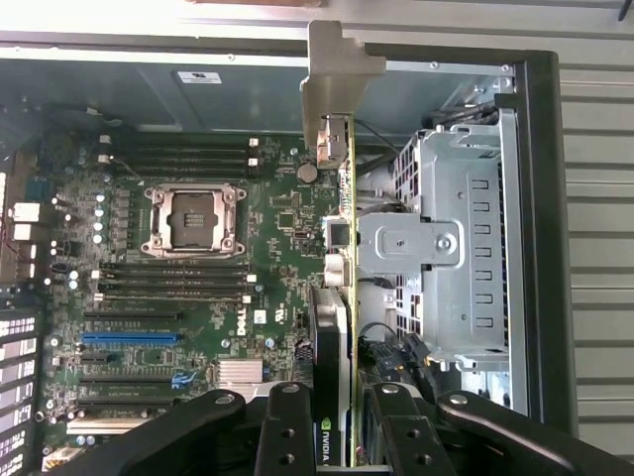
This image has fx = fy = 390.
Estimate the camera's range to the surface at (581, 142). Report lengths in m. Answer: 0.435
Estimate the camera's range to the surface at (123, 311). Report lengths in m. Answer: 0.377
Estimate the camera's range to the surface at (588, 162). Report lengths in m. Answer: 0.433
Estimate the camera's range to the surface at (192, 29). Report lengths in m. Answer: 0.438
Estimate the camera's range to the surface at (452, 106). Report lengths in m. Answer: 0.331
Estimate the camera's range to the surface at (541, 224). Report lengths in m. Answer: 0.254
